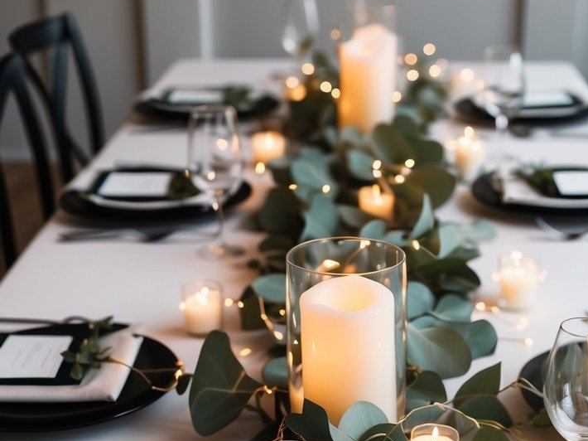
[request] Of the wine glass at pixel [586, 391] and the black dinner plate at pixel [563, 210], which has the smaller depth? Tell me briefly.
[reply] That would be the wine glass.
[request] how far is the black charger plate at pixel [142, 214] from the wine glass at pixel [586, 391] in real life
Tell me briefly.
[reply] The distance is about 1.0 m.
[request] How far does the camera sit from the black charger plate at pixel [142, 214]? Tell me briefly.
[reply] 2.4 m or so.
